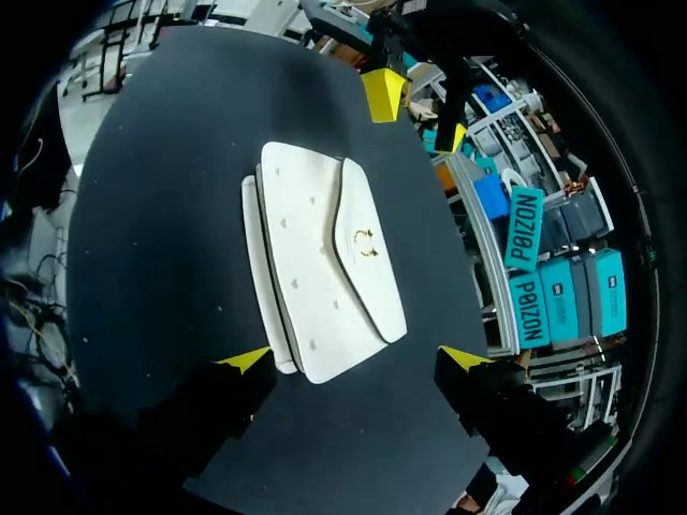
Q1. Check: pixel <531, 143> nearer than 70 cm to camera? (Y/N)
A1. N

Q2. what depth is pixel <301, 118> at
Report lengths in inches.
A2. about 11.3 in

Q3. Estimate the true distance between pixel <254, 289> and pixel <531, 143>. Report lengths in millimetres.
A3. about 2893 mm

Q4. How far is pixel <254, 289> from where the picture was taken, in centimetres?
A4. about 19.1 cm

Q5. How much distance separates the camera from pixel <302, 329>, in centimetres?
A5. about 15.0 cm

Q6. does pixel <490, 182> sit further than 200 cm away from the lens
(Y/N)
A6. N

